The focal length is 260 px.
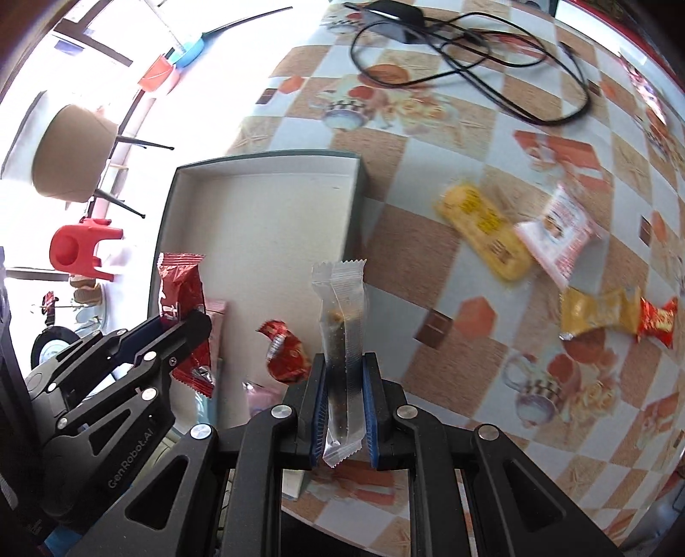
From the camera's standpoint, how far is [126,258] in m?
1.185

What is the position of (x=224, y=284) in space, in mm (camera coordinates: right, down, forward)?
(-122, -9, 247)

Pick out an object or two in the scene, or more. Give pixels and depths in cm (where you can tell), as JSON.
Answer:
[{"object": "counter", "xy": [428, 214], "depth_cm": 19.8}, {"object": "clear-wrapped dark snack bar", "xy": [343, 342]}]

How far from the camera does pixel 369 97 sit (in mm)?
211

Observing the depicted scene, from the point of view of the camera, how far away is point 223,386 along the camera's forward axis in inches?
9.60

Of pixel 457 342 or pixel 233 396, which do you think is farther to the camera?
pixel 233 396

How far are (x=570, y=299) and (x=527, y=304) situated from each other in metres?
0.039

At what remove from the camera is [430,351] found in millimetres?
197

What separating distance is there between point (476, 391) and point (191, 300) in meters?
0.220

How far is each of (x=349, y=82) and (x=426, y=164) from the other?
0.135 metres

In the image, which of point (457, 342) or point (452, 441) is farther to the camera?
point (457, 342)

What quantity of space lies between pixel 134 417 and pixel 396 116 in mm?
281

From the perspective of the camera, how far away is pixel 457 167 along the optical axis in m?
0.190

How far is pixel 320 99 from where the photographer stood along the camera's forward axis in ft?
0.741

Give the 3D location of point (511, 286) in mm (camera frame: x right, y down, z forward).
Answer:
(131, -5, 178)

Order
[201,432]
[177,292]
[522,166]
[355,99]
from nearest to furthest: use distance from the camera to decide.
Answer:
[201,432] → [177,292] → [522,166] → [355,99]

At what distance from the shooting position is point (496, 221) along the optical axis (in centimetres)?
17.2

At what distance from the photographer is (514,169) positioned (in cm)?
17.5
